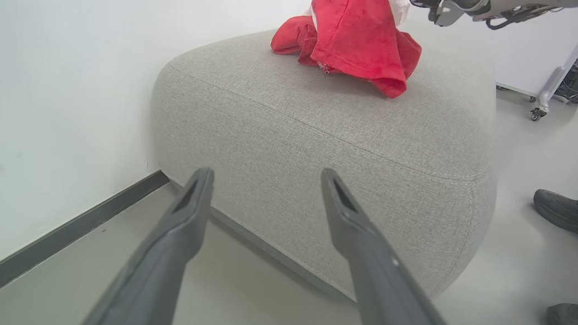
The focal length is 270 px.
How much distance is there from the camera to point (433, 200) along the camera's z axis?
31.2 cm

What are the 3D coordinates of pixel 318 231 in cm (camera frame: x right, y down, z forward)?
(4.1, 9.8, 38.2)

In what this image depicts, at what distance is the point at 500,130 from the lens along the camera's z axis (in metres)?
1.20

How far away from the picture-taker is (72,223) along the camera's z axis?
495mm

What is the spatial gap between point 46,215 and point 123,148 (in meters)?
0.19

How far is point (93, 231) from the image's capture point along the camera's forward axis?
0.53 m

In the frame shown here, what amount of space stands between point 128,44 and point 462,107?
0.55 metres

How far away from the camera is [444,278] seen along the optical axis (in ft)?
1.13

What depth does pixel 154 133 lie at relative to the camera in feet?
1.62

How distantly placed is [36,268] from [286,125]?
1.780 feet

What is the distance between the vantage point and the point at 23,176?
389mm

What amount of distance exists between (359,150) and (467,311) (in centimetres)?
44.8

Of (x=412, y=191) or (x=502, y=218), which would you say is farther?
(x=502, y=218)

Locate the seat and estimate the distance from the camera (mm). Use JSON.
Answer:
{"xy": [352, 138], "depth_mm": 341}

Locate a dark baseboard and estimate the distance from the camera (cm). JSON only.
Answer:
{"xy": [48, 249], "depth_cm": 46.7}

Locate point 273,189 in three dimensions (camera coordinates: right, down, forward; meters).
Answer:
(-0.022, 0.039, 0.392)

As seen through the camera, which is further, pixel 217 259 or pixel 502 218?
pixel 502 218

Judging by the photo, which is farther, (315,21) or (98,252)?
(98,252)

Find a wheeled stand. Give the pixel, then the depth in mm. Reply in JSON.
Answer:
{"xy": [546, 94], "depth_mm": 1376}

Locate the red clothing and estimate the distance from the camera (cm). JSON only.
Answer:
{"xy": [357, 28], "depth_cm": 33.8}

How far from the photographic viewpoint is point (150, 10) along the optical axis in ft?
1.50
